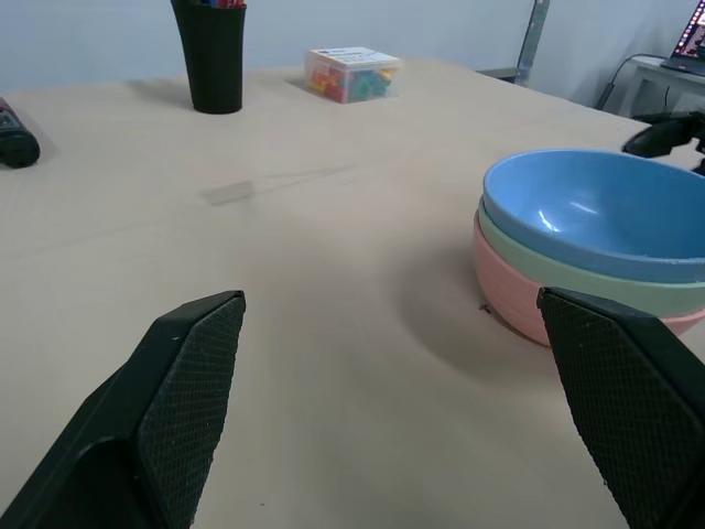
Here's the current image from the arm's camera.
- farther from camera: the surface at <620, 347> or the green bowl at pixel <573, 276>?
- The green bowl at pixel <573, 276>
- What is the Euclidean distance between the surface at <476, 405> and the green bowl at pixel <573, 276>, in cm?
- 8.1cm
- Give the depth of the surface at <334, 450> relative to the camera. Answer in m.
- 0.197m
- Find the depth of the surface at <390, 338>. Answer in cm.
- 25.9cm
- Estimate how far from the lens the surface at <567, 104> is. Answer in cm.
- 76.6cm
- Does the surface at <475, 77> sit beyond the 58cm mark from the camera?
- Yes
